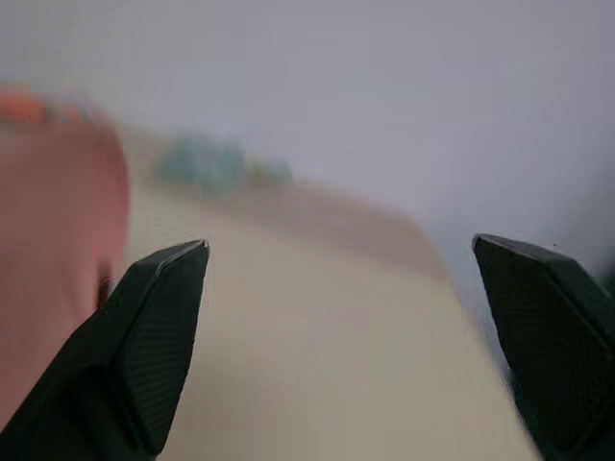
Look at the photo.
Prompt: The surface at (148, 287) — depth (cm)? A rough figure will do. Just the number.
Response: 7

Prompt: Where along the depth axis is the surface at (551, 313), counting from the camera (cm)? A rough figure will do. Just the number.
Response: 7

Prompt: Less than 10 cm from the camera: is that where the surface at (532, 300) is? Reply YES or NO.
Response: YES.

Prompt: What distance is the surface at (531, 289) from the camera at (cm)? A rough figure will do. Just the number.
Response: 7

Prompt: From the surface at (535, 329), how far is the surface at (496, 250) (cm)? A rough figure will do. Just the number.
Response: 2

